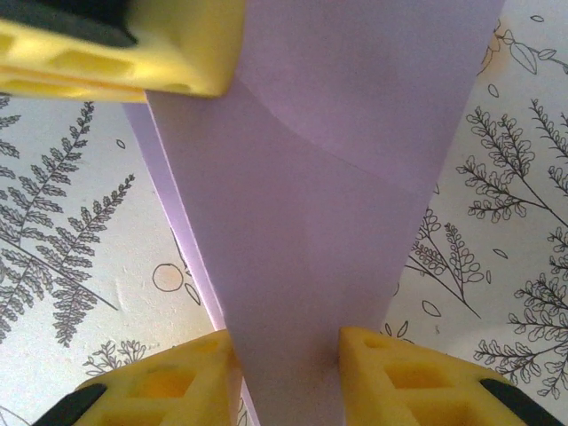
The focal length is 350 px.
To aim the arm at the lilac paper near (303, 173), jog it 0.3 cm to the right and 4.2 cm up.
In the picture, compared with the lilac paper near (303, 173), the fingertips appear lower.
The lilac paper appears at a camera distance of 9.2 cm.
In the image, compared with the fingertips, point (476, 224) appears higher.
